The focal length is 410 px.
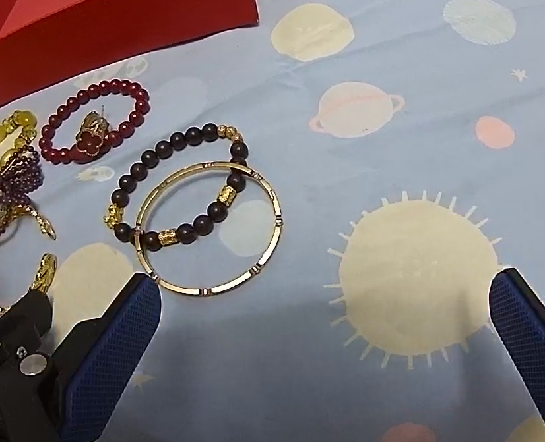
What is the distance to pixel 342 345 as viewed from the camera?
0.140m

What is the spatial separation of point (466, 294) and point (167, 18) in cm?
20.3

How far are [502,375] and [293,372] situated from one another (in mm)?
75

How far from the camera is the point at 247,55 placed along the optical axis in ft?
0.687

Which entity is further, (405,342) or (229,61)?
(229,61)

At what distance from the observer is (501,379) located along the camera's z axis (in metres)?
0.123

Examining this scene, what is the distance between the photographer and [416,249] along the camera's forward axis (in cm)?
15.0

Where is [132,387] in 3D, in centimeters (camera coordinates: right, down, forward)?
(-5.6, 6.6, 14.6)

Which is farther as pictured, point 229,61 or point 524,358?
point 229,61

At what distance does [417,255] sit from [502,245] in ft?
0.116

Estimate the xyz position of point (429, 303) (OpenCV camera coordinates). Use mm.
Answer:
(56, 31, 140)

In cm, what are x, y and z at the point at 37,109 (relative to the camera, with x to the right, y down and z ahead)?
(-15.3, -6.5, 22.4)

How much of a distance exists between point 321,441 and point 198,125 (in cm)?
14.8

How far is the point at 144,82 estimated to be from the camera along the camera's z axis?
215 millimetres

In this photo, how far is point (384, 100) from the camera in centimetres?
18.1

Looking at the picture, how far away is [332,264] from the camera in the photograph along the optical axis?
15.3 centimetres

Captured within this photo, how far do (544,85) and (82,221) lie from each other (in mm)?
242

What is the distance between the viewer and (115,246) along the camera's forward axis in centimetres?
17.3

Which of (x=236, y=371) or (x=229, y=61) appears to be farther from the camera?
(x=229, y=61)

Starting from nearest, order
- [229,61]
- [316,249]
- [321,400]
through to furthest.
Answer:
[321,400], [316,249], [229,61]

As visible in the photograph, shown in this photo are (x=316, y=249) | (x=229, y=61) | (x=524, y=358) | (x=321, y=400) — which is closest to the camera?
(x=524, y=358)

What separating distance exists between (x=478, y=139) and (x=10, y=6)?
16.16 inches

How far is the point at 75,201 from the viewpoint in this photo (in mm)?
187
